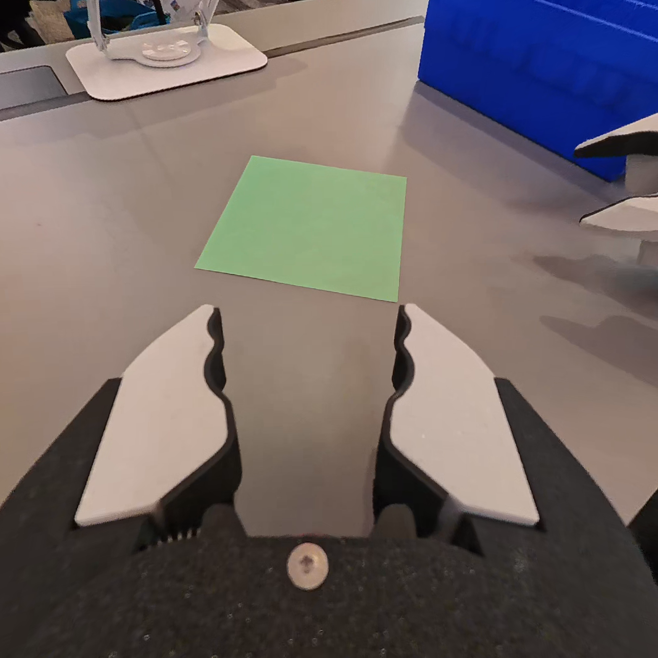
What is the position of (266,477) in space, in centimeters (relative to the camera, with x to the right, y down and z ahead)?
(-3.3, 7.9, 17.8)

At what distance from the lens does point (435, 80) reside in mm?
427

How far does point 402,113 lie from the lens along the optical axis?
0.40 m

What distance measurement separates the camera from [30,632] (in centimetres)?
4.4

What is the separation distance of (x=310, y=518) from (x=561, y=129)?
420 mm

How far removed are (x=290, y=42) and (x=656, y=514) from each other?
64.4 cm

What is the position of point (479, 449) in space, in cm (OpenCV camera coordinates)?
(3.1, 2.5, 7.1)

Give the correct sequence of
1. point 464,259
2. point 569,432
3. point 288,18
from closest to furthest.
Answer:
point 569,432
point 464,259
point 288,18

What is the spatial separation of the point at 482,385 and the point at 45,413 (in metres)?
0.23

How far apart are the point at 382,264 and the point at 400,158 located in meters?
0.15

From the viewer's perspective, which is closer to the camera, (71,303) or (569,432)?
(569,432)

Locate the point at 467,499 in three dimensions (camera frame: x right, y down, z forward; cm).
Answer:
(2.5, 3.1, 6.2)

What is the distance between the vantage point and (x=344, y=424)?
0.20 metres

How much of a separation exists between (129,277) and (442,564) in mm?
263

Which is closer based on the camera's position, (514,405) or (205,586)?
(205,586)

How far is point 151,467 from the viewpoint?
65mm

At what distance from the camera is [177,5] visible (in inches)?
70.20

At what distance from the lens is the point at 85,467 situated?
6.4cm

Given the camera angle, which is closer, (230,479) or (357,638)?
(357,638)

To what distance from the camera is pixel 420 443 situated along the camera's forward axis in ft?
0.24

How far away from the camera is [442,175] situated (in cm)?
33.5

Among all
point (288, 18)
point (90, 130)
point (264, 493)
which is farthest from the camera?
point (288, 18)

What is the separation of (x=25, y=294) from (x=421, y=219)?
30.9 centimetres
